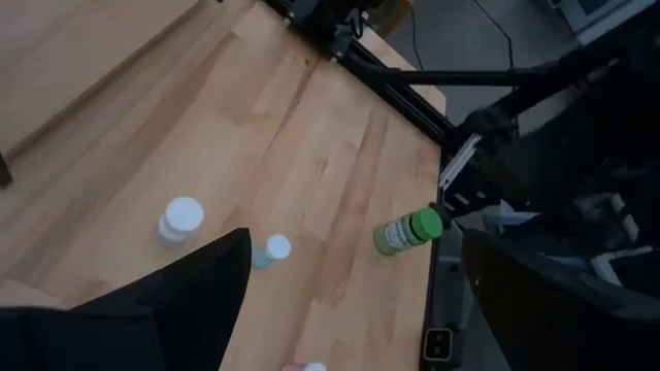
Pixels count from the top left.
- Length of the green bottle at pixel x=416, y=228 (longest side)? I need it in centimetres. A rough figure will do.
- 10 cm
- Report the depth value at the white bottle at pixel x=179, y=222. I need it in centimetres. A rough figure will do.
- 30 cm
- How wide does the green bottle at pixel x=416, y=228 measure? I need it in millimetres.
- 45 mm
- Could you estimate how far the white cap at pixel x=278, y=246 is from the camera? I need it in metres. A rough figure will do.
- 0.35 m
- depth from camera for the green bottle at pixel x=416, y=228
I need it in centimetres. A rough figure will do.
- 46 cm
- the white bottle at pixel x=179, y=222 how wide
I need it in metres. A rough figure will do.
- 0.03 m
